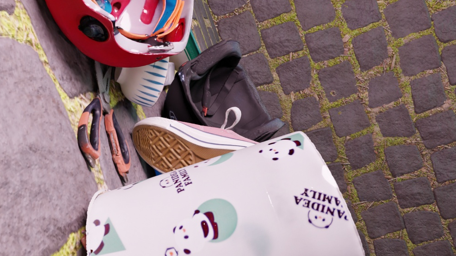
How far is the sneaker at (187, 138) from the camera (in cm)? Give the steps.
Edge pixels: (136, 150), (241, 117)
True size across the line of sight ≈ 17.3 cm
Size in pixels = √((241 − 136)² + (150 − 117)²) = 110 px
Focal length ≈ 420 px
Distance from the camera = focal length × true size / size in pixels = 420 × 17.3 / 110 = 66.1 cm
